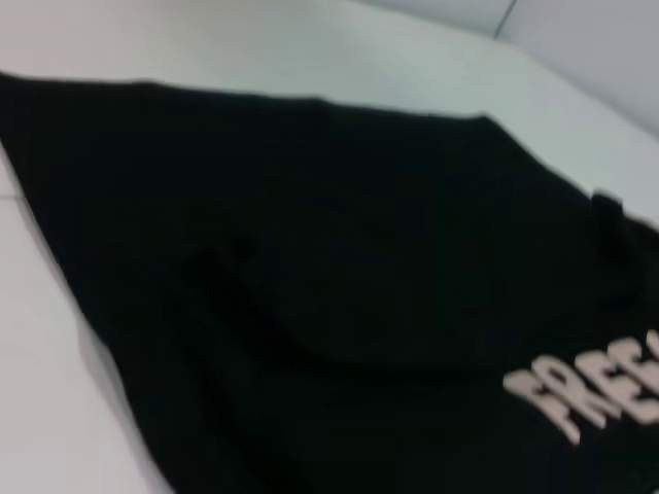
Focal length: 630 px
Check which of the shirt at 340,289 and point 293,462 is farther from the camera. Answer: the shirt at 340,289
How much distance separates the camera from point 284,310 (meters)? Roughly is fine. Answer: roughly 0.32 meters
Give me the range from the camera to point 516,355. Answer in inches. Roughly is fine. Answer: roughly 14 inches
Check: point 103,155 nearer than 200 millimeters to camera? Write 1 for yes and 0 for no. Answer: 0
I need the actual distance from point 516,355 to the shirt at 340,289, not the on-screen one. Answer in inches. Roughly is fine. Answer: roughly 4 inches
